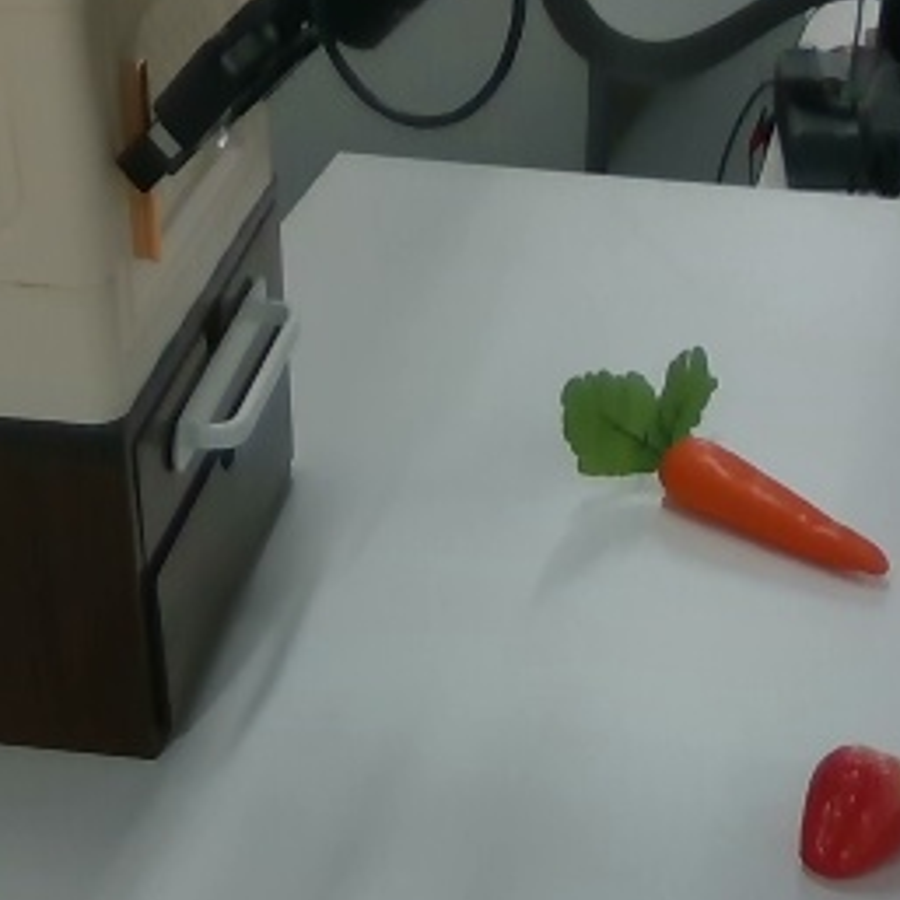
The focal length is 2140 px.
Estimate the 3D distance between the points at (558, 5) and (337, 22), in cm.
14.5
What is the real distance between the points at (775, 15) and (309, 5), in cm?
22.8
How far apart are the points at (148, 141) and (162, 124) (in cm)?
1.2
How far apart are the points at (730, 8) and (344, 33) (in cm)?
20.9
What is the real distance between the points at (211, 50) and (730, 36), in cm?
24.2
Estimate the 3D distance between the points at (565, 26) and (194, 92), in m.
0.20
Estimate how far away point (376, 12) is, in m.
0.96
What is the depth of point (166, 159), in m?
1.03
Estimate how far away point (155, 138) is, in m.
1.02
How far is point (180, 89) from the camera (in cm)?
97.7
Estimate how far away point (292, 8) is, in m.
0.96
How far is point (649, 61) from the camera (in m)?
0.85
